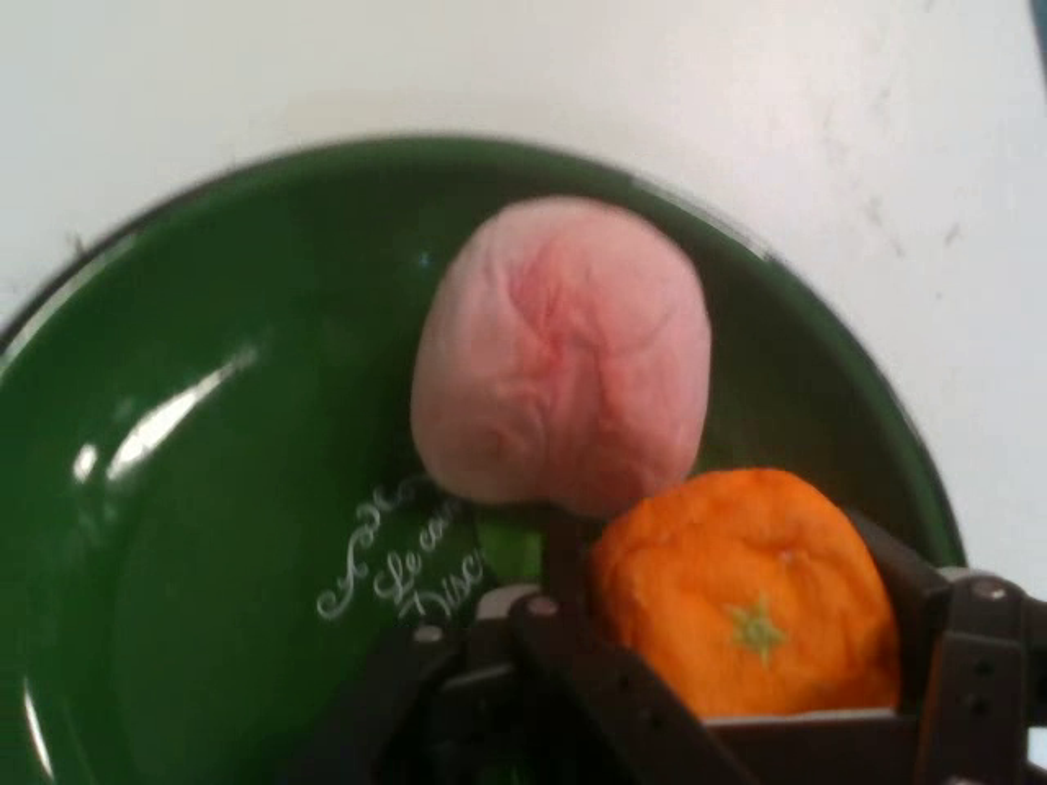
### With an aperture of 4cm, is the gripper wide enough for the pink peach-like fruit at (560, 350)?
Nope

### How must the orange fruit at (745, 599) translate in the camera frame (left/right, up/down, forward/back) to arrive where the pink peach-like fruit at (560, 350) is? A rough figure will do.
Left: 3cm / up: 4cm / forward: 5cm

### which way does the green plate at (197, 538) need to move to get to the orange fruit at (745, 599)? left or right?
Right

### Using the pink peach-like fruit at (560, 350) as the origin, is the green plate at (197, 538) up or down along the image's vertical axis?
Down

